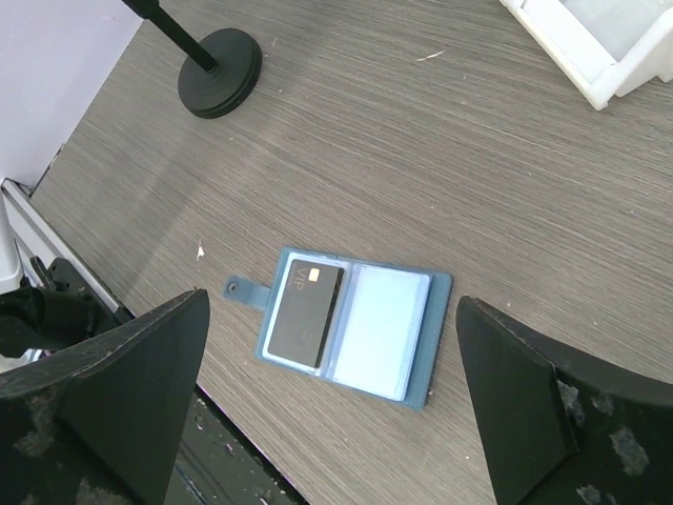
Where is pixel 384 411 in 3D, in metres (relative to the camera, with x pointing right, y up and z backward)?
(0.037, -0.123, -0.349)

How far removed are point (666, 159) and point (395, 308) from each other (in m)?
0.216

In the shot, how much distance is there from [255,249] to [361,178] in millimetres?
123

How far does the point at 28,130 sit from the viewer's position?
0.646 m

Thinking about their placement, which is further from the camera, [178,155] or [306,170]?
[178,155]

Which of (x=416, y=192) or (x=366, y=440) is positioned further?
(x=416, y=192)

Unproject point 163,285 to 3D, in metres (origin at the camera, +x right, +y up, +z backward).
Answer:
(-0.183, -0.035, -0.480)

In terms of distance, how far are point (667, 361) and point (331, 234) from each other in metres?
0.262

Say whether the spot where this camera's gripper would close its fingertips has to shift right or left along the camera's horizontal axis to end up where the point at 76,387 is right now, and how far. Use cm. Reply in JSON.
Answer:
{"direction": "left", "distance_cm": 4.1}

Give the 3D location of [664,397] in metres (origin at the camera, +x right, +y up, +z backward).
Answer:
(0.048, -0.021, -0.066)

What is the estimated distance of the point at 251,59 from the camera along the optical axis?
0.493 metres

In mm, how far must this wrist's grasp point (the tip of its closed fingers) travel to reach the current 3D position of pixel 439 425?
224

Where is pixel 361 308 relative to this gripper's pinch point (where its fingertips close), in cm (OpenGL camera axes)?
(2.3, -2.7, -21.4)

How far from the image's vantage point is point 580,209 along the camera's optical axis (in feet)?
1.072

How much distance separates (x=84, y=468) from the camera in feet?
0.259

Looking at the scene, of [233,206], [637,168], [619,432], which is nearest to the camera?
[619,432]

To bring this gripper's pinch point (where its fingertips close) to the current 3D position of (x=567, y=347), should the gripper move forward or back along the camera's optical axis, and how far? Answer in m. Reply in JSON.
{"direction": "back", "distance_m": 0.052}

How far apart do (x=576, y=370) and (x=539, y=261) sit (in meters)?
0.267

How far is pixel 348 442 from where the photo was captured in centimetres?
35.4

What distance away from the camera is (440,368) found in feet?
1.116

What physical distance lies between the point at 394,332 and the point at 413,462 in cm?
9.4

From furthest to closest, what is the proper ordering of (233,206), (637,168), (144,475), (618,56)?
(233,206)
(618,56)
(637,168)
(144,475)

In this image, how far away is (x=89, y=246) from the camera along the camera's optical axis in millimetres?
549

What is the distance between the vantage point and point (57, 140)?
0.671 metres

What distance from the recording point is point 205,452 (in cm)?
40.5

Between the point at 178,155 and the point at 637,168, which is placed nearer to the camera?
the point at 637,168

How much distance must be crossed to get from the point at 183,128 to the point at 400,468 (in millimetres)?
428
